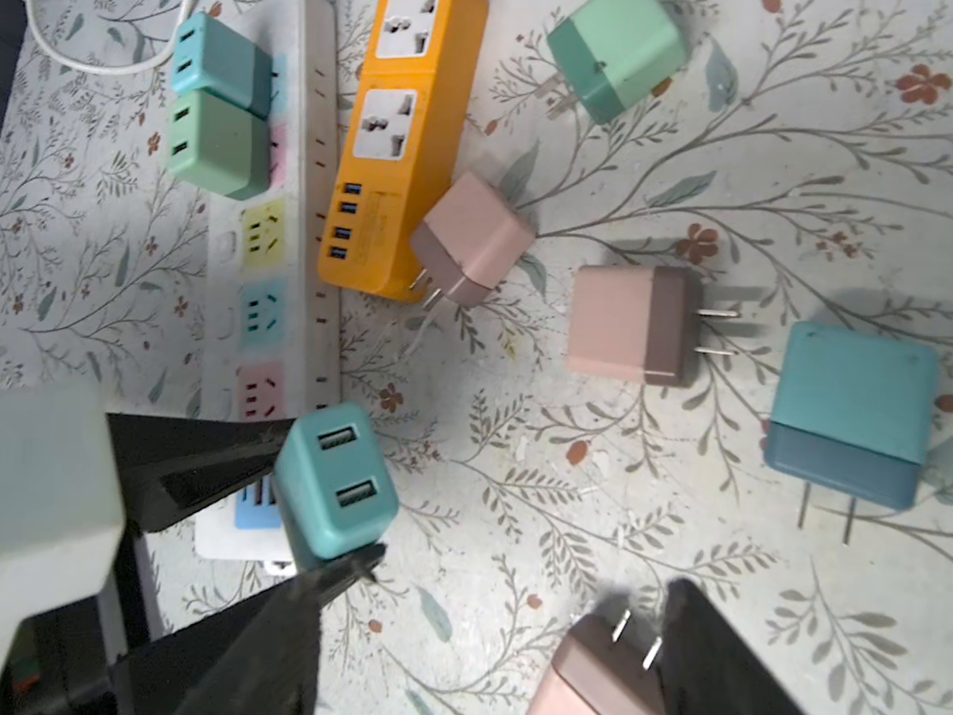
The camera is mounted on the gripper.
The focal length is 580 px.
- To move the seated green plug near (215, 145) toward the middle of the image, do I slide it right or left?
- Right
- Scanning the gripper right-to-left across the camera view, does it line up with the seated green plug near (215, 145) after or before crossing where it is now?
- After
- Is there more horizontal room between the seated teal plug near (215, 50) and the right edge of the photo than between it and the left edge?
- Yes
